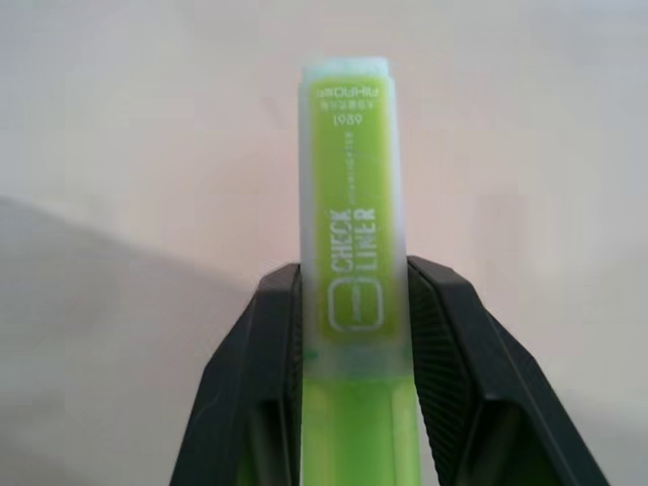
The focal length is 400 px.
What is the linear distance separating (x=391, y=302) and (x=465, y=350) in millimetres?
25

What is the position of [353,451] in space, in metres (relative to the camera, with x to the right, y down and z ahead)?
(0.008, 0.044, 0.084)

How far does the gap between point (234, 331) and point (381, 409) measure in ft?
0.122

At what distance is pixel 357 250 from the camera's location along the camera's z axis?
0.086 m

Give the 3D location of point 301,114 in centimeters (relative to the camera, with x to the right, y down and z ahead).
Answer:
(-0.4, -3.1, 9.8)

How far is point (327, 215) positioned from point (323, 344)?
28mm

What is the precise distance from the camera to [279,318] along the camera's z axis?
0.069 metres

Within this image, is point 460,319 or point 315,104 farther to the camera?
point 315,104

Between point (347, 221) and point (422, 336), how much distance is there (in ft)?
0.094

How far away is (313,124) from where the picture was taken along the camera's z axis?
3.70 inches

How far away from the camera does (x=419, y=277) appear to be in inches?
3.17

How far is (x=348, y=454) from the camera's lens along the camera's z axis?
0.084 m

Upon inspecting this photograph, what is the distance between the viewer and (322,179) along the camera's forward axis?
0.090 metres

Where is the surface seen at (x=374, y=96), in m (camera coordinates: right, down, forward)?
(0.014, -0.034, 0.094)

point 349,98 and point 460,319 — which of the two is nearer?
point 460,319

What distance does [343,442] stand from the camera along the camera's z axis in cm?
8.4

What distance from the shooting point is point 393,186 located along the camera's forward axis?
0.091m

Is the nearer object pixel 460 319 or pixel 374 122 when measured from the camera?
pixel 460 319

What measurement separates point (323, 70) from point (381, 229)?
1.60 inches

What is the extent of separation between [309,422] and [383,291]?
0.106ft

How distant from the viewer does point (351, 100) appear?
3.66 inches
